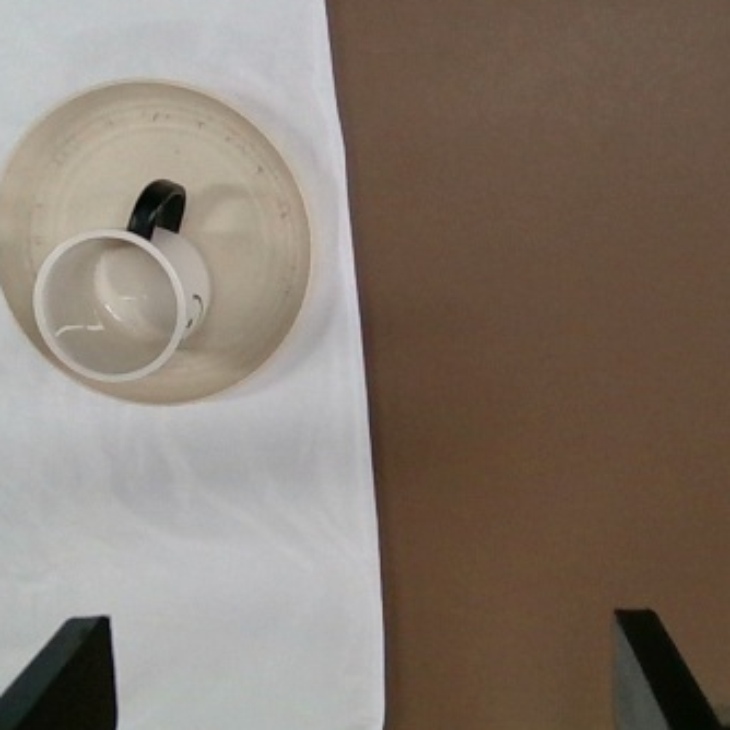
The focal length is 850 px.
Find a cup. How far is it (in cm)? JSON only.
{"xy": [121, 296], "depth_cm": 60.3}
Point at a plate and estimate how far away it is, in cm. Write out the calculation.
Pixel: (77, 169)
Edges: (151, 81), (151, 403)
Size in the image = 403 - 81 = 322 px
True size ≈ 22.4 cm
Depth = focal length × true size / size in the image = 850 × 22.4 / 322 = 59.1 cm
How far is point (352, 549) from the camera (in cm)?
63.6
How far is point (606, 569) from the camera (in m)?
0.637
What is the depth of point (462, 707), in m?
0.660
